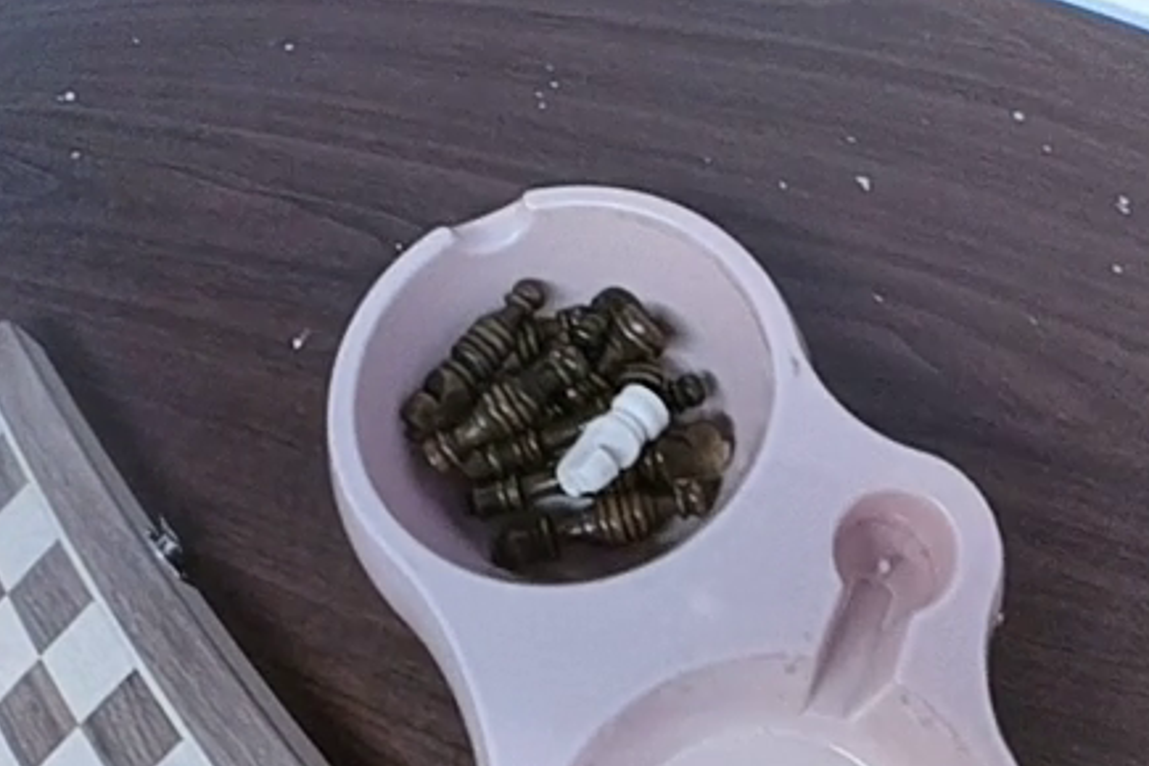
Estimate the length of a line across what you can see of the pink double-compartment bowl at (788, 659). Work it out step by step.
True size ≈ 14.4 cm
Edge pixels: (474, 738), (999, 560)
Size in pixels = √((999 - 474)² + (738 - 560)²) = 554 px
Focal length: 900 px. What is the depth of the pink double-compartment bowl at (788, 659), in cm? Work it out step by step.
Distance from the camera = focal length × true size / size in pixels = 900 × 14.4 / 554 = 23.4 cm
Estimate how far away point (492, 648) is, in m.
0.225
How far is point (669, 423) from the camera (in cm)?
27.8
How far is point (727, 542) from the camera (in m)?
0.229
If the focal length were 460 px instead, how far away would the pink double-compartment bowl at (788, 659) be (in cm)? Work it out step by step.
Distance from the camera = focal length × true size / size in pixels = 460 × 14.4 / 554 = 12.0 cm
